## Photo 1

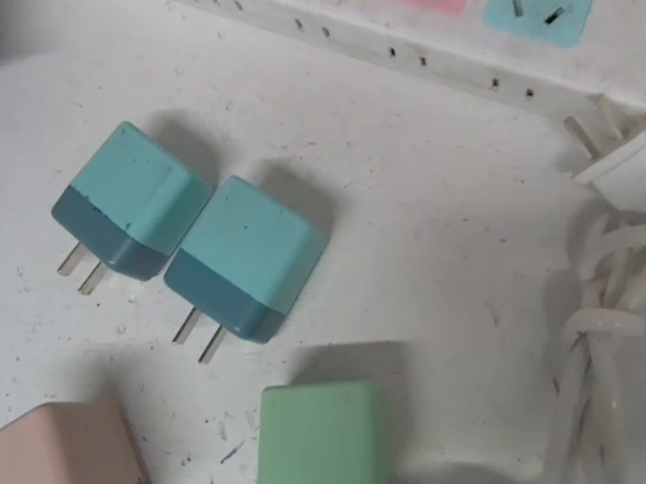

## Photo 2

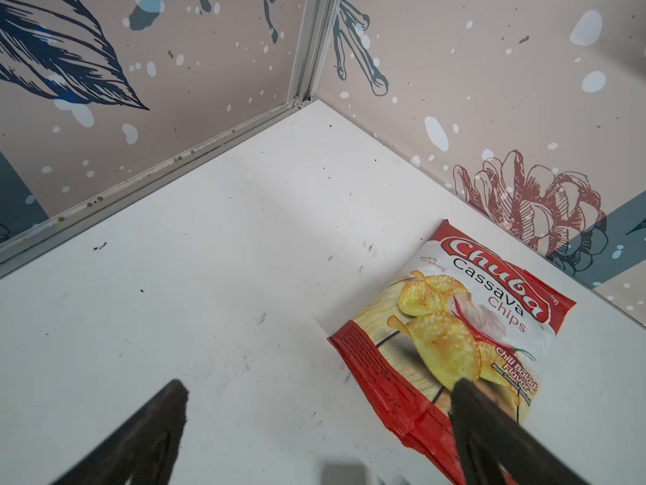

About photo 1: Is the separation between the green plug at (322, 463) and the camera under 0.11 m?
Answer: no
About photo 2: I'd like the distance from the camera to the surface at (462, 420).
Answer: about 0.090 m
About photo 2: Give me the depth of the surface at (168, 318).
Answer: about 0.246 m
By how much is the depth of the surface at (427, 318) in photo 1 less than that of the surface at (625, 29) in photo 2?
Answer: 0.117 m
